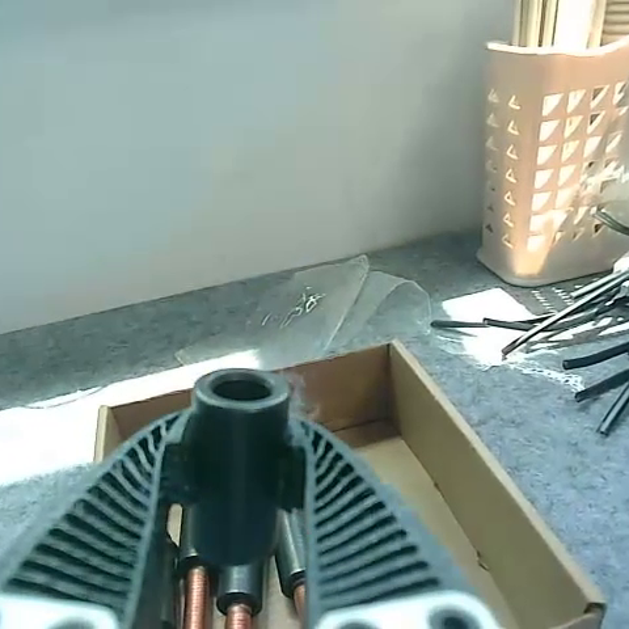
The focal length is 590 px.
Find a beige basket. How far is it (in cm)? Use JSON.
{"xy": [570, 131], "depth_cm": 37.6}
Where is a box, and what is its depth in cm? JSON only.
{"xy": [375, 396], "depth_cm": 31.5}
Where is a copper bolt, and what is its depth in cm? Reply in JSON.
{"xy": [197, 589], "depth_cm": 23.4}
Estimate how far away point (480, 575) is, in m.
0.238
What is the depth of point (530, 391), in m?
0.333
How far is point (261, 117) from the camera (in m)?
0.444
